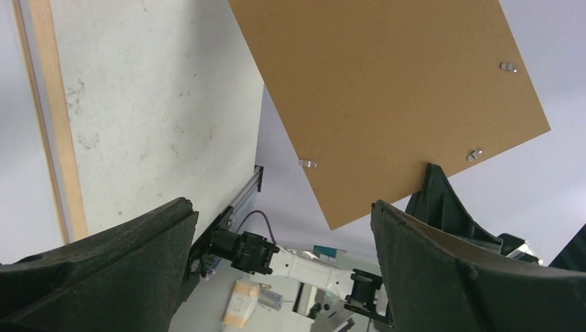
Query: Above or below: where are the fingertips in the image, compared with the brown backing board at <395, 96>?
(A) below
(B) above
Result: A
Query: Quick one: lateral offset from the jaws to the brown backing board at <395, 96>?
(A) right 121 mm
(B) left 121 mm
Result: A
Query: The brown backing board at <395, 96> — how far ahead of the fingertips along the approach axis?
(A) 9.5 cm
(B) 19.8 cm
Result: B
